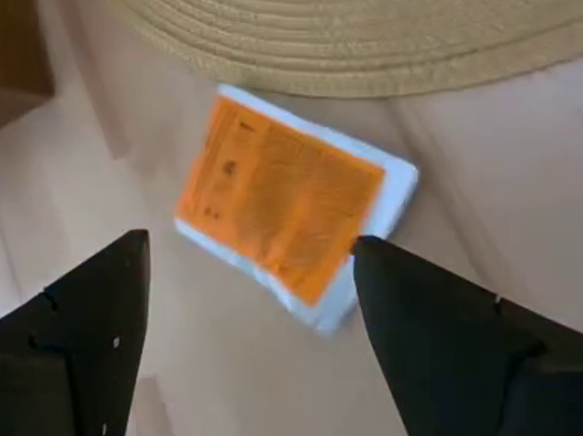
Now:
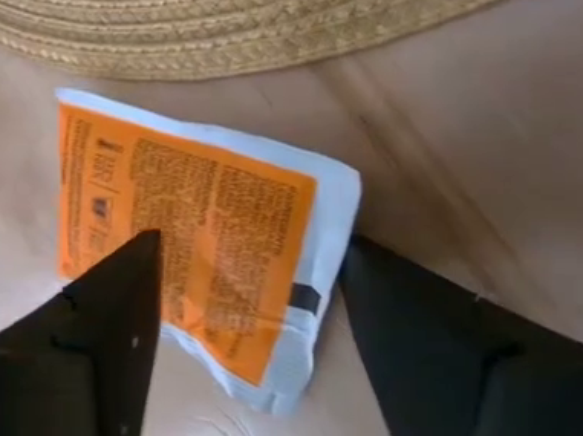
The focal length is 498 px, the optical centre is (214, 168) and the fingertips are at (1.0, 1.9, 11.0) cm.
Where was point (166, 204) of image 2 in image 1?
[279, 172]
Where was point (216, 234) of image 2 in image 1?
[309, 198]
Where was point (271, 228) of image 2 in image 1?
[349, 198]
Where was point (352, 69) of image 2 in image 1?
[406, 106]
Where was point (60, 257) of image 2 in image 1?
[183, 200]
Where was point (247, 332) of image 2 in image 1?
[313, 269]
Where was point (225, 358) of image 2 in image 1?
[291, 287]
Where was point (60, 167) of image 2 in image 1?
[206, 137]
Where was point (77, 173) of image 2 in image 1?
[218, 143]
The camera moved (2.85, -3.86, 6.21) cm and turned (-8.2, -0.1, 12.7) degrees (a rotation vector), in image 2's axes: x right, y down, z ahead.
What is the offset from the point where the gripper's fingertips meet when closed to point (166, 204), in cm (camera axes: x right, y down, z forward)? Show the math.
Same point in image 1: (279, 172)
Lens distortion: small
With the camera's turn undone = (279, 172) rotated by (8.2, 0.1, -12.7) degrees = (272, 86)
Parallax in y = 86 - 204 = -118 px
Pixels from centre = 86 - 168 = -82 px
Depth = (focal length * move down - pixels from centre * move ahead) / parallax = (498 * (-3.86) - (-82) * 6.21) / (-118) = (-1922.28 - (-509.22)) / (-118) = -1413.06 / (-118) = 12.0 cm
Right of the camera = (x - centre x) * depth / focal length = (166 - 214) * 12.0 / 498 = -1.2 cm
Down from the camera = (y - centre y) * depth / focal length = (204 - 168) * 12.0 / 498 = 0.9 cm
Offset = (right, down, depth) - fingertips = (-1.2, 0.9, 12.0) - (1.0, 1.9, 11.0) = (-2.2, -1.0, 1.0) cm
Between the fingers? maybe
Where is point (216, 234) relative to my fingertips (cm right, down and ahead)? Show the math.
Same point in image 1: (309, 198)
Lens distortion: small
With the camera's turn undone = (309, 198) rotated by (8.2, 0.1, -12.7) degrees = (307, 105)
Parallax in y = 105 - 234 = -129 px
Pixels from centre = 105 - 168 = -63 px
Depth = (focal length * move down - pixels from centre * move ahead) / parallax = (498 * (-3.86) - (-63) * 6.21) / (-129) = (-1922.28 - (-391.23)) / (-129) = -1531.05 / (-129) = 11.9 cm
Right of the camera = (x - centre x) * depth / focal length = (216 - 214) * 11.9 / 498 = 0.0 cm
Down from the camera = (y - centre y) * depth / focal length = (234 - 168) * 11.9 / 498 = 1.6 cm
Offset = (right, down, depth) - fingertips = (0.0, 1.6, 11.9) - (1.0, 1.9, 11.0) = (-1.0, -0.3, 0.9) cm
Between the fingers? maybe
